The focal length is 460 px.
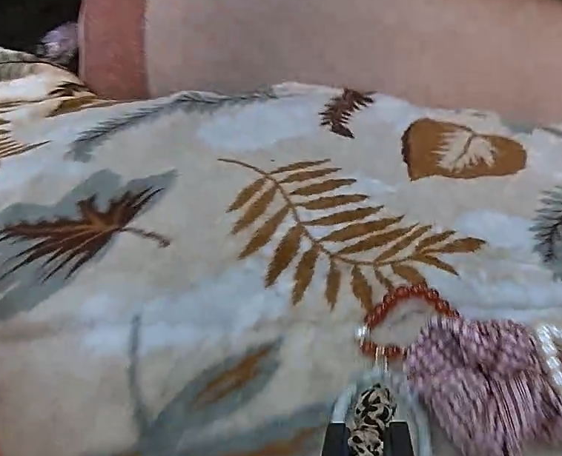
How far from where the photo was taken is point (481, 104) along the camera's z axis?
507 millimetres

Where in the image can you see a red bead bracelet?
[409,300]

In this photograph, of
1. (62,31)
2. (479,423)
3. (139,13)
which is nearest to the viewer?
(479,423)

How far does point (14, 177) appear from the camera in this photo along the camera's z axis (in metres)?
0.333

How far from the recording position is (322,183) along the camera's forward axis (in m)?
0.323

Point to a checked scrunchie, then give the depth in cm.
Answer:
(489, 385), 17.0 cm

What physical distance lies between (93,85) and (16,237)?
0.304 m

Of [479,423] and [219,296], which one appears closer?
[479,423]

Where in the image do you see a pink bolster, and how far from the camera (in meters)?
[371,22], 0.473 meters

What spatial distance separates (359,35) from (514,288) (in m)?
0.350

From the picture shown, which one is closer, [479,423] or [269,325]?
[479,423]

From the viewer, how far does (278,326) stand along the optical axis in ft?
0.722

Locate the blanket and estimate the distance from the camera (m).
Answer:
(239, 297), 0.233 m

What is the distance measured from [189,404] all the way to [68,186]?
211 millimetres

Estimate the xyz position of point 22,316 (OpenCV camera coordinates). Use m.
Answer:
(-0.143, 0.039, 0.218)

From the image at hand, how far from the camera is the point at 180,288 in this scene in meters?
0.235

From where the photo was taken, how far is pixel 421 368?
0.605ft

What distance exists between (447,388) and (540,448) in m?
0.057

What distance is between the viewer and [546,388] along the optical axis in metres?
0.169

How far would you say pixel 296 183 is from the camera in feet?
1.059

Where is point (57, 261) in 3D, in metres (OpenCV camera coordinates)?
(-0.136, 0.014, 0.253)
